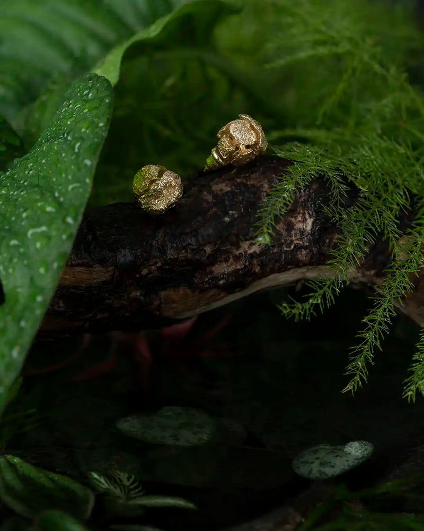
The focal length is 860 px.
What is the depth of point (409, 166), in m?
0.225
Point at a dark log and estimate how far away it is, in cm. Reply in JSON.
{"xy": [193, 255], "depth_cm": 20.1}
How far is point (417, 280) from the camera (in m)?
0.210
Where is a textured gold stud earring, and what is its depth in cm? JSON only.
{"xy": [237, 143], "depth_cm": 20.4}
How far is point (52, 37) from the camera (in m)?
0.263
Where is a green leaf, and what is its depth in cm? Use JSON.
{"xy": [169, 426], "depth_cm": 19.8}
